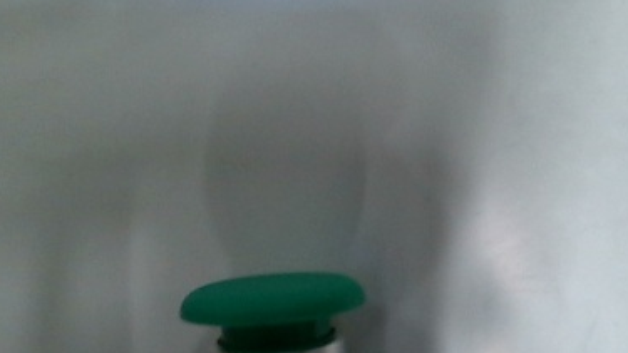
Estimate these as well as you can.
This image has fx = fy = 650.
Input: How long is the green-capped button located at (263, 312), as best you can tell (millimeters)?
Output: 36 millimeters
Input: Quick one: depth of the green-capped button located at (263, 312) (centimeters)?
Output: 13.1 centimeters
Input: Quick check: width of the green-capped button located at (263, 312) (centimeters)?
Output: 1.6 centimeters
